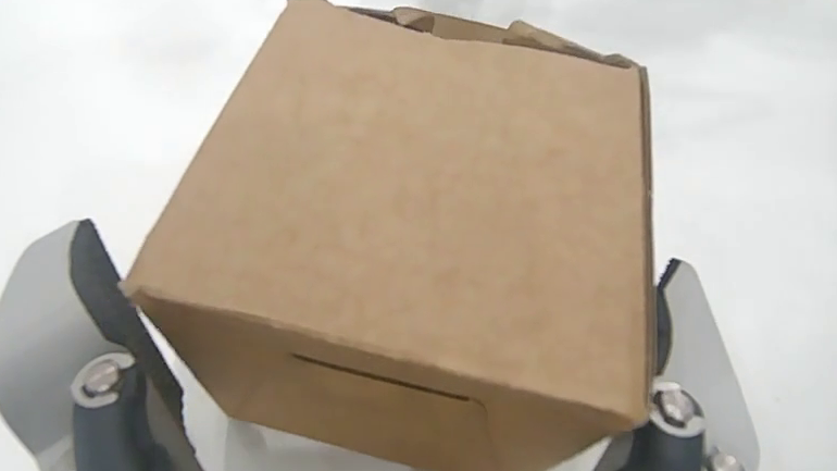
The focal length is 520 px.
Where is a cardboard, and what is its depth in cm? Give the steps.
Location: (401, 247)
Endpoints: (188, 169), (652, 294)
Size in pixels = sqrt((652 - 188)^2 + (294 - 169)^2) = 481 px
Actual size ≈ 8.0 cm
Depth = focal length * actual size / size in pixels = 520 * 8.0 / 481 = 8.6 cm
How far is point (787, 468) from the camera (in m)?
0.145
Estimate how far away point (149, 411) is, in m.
0.081
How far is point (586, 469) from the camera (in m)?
0.142
